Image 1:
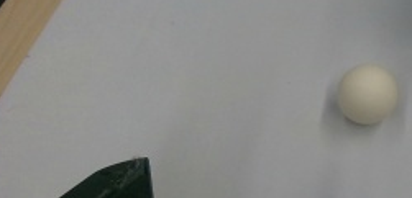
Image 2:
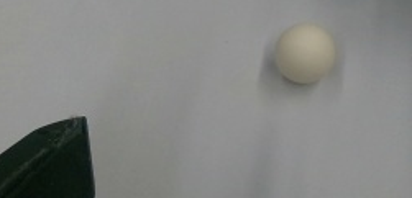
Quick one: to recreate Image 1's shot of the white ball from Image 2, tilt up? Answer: yes
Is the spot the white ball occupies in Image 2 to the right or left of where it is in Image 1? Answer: left
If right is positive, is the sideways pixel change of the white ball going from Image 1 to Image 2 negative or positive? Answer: negative
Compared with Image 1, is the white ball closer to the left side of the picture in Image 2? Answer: yes
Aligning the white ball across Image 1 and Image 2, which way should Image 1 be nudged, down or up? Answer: up
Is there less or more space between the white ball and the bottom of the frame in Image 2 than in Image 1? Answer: more
